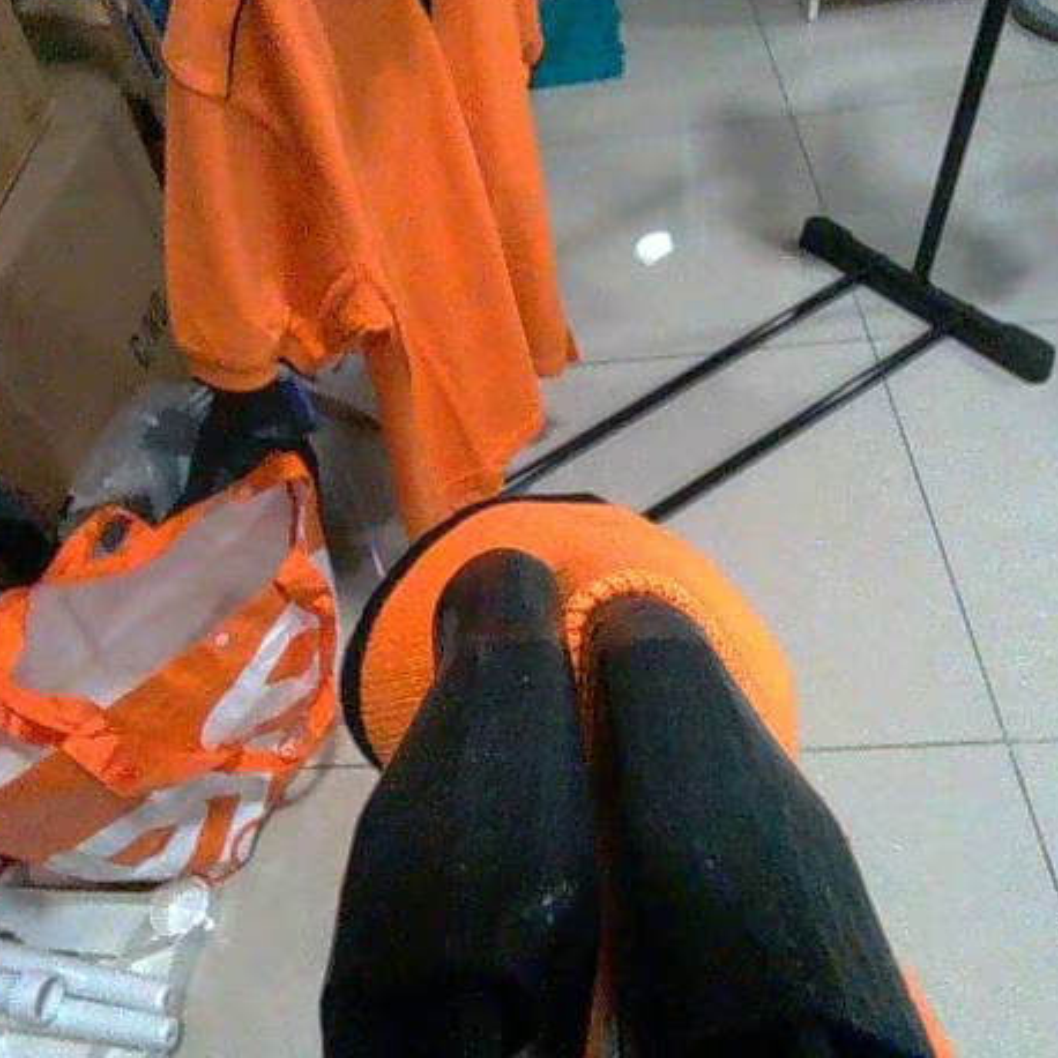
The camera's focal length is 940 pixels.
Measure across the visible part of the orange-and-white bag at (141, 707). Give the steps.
Actual size ≈ 32.2 cm
Edges: (85, 877), (210, 500)
Size in the image = √((210 − 85)² + (877 − 500)²) = 397 px
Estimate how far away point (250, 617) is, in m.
0.706
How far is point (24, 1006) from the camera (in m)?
0.758
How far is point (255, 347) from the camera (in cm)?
60.1
